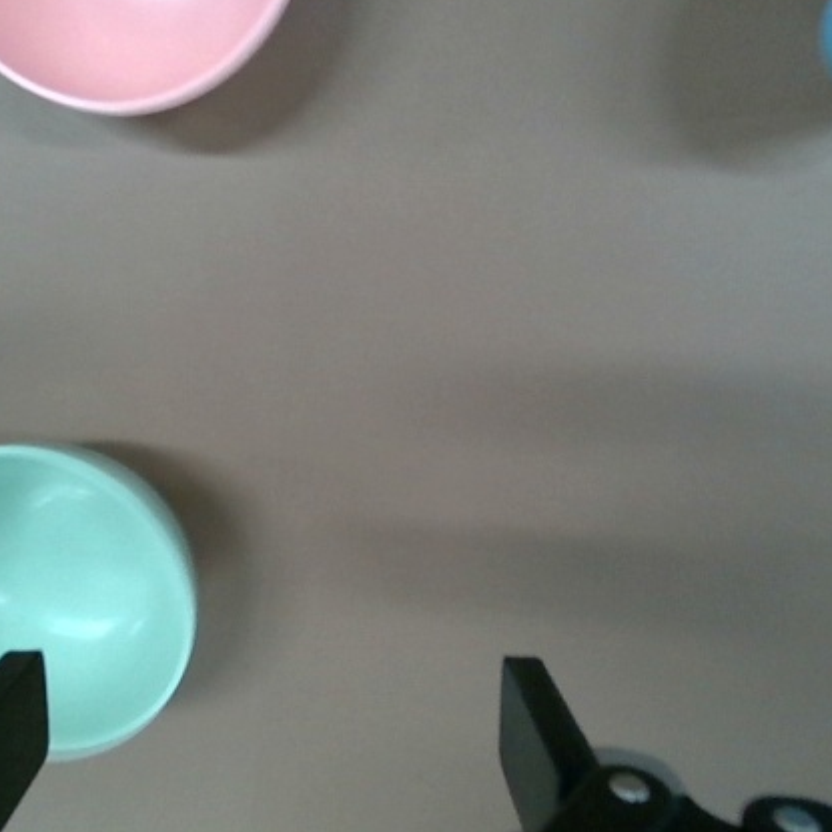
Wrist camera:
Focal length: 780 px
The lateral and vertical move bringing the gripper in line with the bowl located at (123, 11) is 67 mm to the left and 188 mm up.
